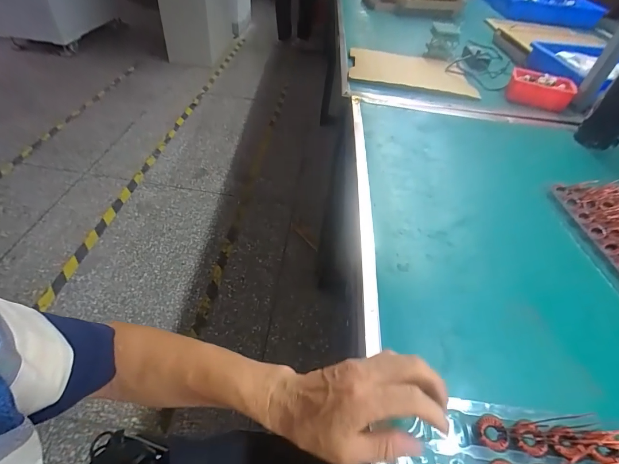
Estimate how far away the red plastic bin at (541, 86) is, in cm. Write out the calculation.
Edge pixels: (508, 82), (573, 97)
Real size ≈ 18.9 cm
Size in the image = √((573 − 508)² + (97 − 82)²) = 67 px
Focal length ≈ 330 px
Depth = focal length × real size ÷ size in the image = 330 × 18.9 ÷ 67 = 93.1 cm
